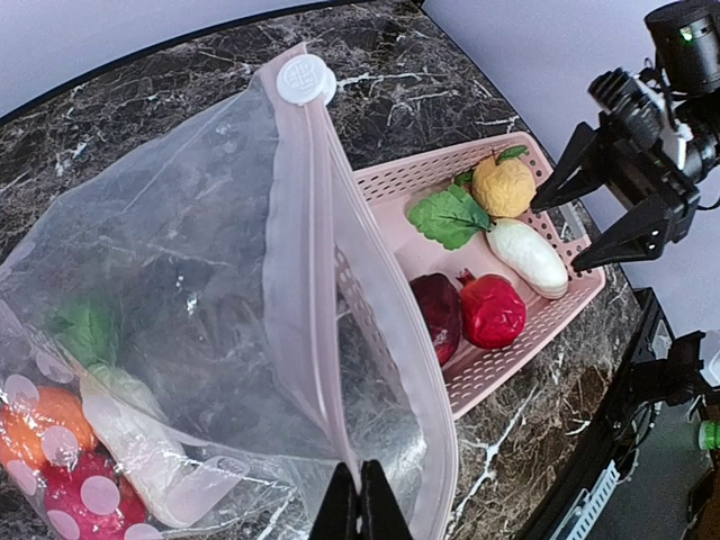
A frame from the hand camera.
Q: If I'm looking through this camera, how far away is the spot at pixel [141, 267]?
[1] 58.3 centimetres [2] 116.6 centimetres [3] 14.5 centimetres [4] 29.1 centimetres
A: 4
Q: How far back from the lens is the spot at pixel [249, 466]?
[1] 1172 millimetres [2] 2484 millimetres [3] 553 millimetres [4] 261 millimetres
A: 4
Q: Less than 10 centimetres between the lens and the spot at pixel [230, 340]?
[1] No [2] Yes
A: 1
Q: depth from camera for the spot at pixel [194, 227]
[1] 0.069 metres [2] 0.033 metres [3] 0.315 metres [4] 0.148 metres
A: 3
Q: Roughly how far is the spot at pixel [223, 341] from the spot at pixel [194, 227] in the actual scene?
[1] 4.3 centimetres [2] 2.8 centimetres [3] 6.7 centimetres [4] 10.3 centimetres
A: 4
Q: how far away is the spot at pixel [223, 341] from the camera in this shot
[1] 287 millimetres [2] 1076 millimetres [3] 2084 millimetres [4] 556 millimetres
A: 1
